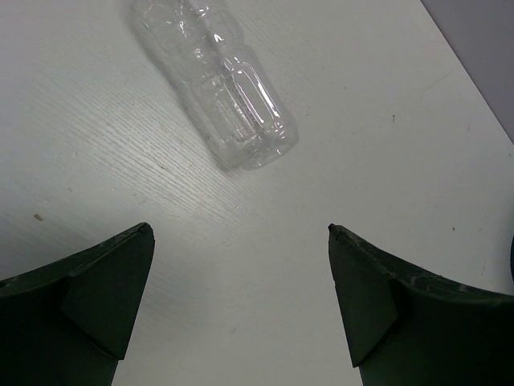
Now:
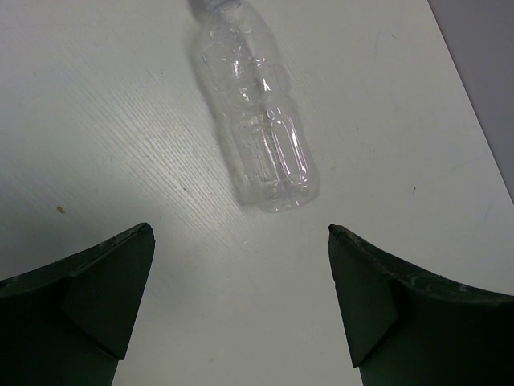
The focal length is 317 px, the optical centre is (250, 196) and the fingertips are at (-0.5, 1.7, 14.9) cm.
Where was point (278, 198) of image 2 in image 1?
[258, 151]
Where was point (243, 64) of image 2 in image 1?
[188, 20]
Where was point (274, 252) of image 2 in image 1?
[268, 208]
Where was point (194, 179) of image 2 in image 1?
[169, 155]
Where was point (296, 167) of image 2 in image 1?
[269, 114]
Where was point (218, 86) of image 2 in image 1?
[169, 52]
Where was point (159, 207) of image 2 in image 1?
[140, 191]
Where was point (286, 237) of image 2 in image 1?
[276, 191]
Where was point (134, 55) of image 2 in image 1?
[70, 37]
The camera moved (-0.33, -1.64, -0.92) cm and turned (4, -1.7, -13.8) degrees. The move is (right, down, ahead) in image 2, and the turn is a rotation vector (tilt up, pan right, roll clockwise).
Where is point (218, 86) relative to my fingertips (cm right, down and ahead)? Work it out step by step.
In image 1: (169, 52)
Lens distortion: small
Corrected for the turn = (169, 52) rotated by (-4, 1.7, 13.8) degrees = (214, 65)
Disparity in y = 65 - 86 = -21 px
Pixels from centre = 65 - 196 = -131 px
Depth = (focal length * move down - pixels from centre * move ahead) / disparity = (317 * (-1.64) - (-131) * (-0.92)) / (-21) = (-519.88 - 120.52) / (-21) = -640.4 / (-21) = 30.5 cm
Right of the camera = (x - centre x) * depth / focal length = (218 - 250) * 30.5 / 317 = -3.1 cm
Down from the camera = (y - centre y) * depth / focal length = (86 - 196) * 30.5 / 317 = -10.6 cm
Offset = (right, down, depth) - fingertips = (-3.1, -10.6, 30.5) - (-0.5, 1.7, 14.9) = (-2.6, -12.3, 15.6) cm
Between the fingers? no
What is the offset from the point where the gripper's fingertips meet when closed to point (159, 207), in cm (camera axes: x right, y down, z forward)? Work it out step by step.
In image 1: (140, 191)
Lens distortion: small
Corrected for the turn = (140, 191) rotated by (-4, 1.7, 13.8) degrees = (152, 188)
Disparity in y = 188 - 207 = -19 px
Pixels from centre = 188 - 196 = -8 px
Depth = (focal length * move down - pixels from centre * move ahead) / disparity = (317 * (-1.64) - (-8) * (-0.92)) / (-19) = (-519.88 - 7.36) / (-19) = -527.24 / (-19) = 27.7 cm
Right of the camera = (x - centre x) * depth / focal length = (159 - 250) * 27.7 / 317 = -8.0 cm
Down from the camera = (y - centre y) * depth / focal length = (207 - 196) * 27.7 / 317 = 1.0 cm
Offset = (right, down, depth) - fingertips = (-8.0, 1.0, 27.7) - (-0.5, 1.7, 14.9) = (-7.5, -0.7, 12.8) cm
Between the fingers? no
